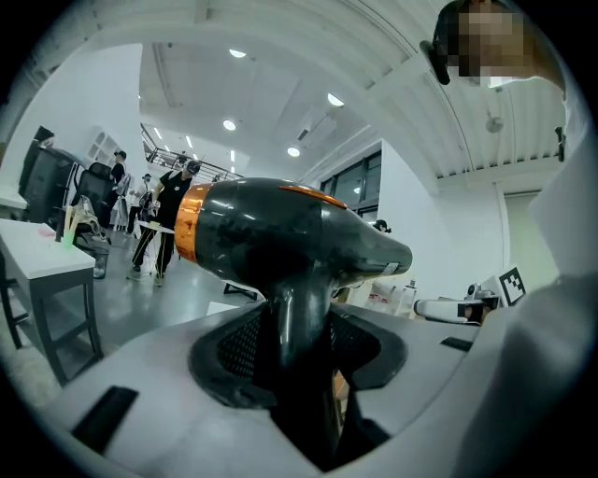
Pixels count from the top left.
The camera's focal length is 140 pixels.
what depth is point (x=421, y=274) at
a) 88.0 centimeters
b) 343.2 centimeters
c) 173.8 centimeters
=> c
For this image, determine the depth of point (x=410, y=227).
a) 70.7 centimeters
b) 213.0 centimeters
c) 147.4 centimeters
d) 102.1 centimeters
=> b
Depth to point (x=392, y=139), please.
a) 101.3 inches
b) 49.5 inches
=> b
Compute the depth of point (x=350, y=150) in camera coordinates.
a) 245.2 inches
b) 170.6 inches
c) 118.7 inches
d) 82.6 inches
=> b
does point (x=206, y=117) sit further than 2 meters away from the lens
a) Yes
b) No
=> a
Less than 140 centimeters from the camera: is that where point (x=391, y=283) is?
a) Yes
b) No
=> b
